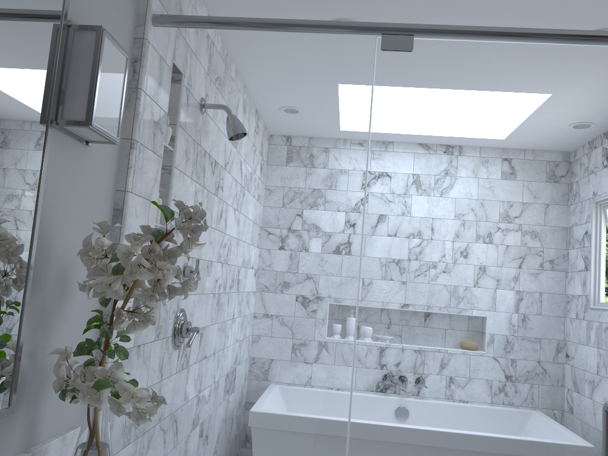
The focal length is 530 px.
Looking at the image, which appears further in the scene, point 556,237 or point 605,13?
point 556,237

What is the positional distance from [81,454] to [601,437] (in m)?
4.62

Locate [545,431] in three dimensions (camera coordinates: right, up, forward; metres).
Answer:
(2.13, -1.79, 4.64)

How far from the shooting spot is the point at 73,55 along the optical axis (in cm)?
127

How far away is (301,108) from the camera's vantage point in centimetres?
655

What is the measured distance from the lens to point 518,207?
609 cm

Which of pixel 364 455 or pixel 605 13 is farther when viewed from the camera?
pixel 364 455

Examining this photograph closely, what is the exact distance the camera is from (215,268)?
527 cm

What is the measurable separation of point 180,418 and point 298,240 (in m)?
2.65

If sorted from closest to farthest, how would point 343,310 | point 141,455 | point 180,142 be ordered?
point 141,455, point 180,142, point 343,310

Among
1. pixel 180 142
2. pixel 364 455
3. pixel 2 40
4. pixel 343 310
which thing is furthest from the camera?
pixel 343 310

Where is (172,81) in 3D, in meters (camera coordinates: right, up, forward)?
(-1.42, 1.59, 5.68)

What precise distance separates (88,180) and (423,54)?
200 inches

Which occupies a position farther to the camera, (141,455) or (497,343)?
(497,343)

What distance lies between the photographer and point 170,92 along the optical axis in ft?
18.5

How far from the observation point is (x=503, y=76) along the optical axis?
18.7ft

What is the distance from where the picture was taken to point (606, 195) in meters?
5.56

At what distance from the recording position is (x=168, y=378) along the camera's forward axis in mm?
4314

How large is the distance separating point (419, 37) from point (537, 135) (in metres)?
5.15

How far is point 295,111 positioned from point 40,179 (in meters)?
5.60

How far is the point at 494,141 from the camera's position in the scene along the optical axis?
251 inches

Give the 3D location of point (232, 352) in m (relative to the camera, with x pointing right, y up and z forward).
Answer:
(-0.71, -1.24, 5.26)

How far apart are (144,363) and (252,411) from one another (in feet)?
3.65
